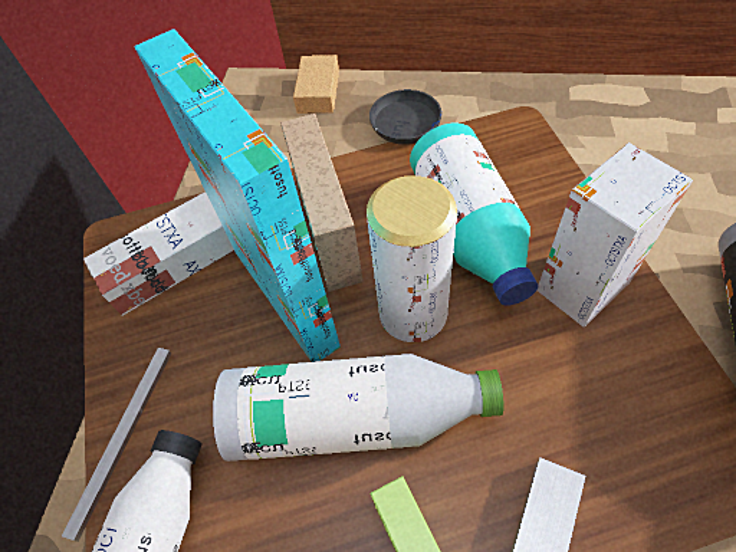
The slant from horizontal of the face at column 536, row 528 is 0°.
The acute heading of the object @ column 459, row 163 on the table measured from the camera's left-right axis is 73°.
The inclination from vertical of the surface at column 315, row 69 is 90°.
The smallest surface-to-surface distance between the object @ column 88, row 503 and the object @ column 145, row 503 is 3.0 cm.
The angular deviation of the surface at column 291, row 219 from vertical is 0°.
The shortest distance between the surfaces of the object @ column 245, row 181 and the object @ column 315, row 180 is 1.9 cm.
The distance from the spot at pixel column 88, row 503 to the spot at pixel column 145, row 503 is 7.3 cm.
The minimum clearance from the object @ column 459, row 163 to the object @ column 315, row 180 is 7.0 cm.
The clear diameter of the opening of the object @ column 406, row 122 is 6.7 cm.
